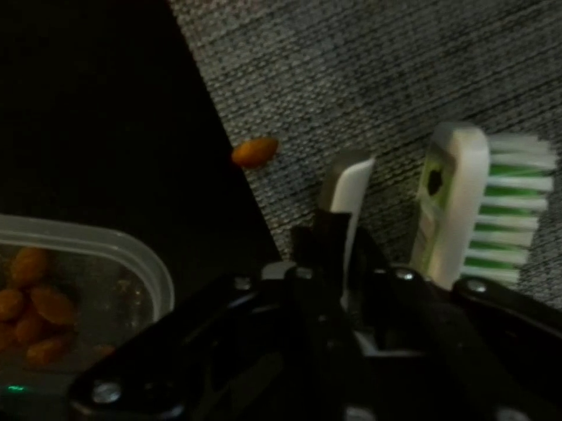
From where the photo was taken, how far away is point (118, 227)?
0.160 meters

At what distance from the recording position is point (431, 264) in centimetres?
15.3

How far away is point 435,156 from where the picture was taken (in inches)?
6.23

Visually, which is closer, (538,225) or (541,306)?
(541,306)

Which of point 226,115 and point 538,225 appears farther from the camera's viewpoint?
point 538,225

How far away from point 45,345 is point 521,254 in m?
0.180

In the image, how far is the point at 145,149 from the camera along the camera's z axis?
152 millimetres

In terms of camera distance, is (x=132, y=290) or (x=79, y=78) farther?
(x=132, y=290)

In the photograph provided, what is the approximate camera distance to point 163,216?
16.1 centimetres

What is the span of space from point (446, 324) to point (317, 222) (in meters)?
0.063

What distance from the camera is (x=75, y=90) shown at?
142 mm

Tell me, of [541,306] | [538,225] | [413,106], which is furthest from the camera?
[538,225]

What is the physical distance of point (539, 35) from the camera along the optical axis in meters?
0.159

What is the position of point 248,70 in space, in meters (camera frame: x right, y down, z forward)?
(-0.011, -0.048, 0.148)

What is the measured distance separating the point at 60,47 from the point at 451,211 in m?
0.140

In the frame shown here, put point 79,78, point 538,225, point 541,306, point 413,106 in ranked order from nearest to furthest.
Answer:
point 541,306 < point 79,78 < point 413,106 < point 538,225

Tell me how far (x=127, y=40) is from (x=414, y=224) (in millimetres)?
125

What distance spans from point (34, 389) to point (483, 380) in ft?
0.553

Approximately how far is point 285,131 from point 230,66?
0.030 metres

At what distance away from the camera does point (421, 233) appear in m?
0.164

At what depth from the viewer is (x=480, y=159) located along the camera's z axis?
141mm

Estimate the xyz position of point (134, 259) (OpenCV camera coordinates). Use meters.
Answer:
(-0.055, 0.018, 0.157)

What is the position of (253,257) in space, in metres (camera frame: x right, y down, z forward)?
(-0.011, 0.019, 0.173)
